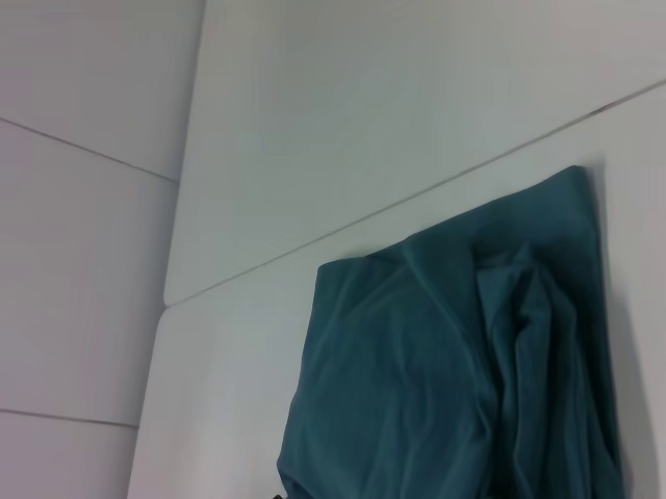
[INFO] depth of the blue shirt at column 437, row 364: 401 mm.
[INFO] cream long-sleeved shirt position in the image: Not in view.
